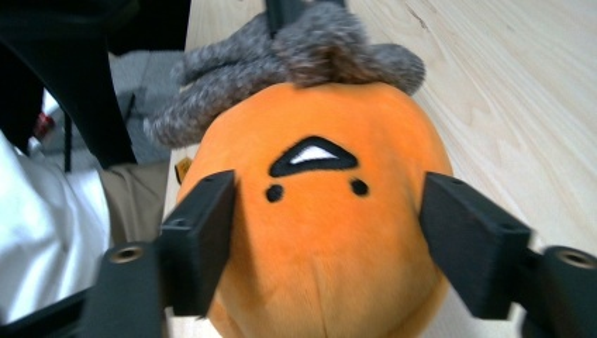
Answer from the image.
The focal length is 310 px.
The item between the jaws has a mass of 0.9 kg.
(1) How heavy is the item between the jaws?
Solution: It has a mass of 0.9 kg.
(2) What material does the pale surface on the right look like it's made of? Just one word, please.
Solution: Wood
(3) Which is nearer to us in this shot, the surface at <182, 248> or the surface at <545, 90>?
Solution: the surface at <182, 248>
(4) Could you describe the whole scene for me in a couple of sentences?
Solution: A round orange plush with a face that appears upside down is between black gripper jaws over a light wood-grain surface, with a fuzzy grey shape above it. On the left there is white and khaki fabric, along with dark furniture-like shapes and a grey floor.
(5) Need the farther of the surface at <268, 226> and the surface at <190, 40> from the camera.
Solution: the surface at <190, 40>
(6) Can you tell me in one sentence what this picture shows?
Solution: An orange plush toy with a simple stitched face sits between two black gripper jaws, with a fuzzy grey piece at the top.
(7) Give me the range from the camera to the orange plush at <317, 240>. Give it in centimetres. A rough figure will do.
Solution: 8 centimeters
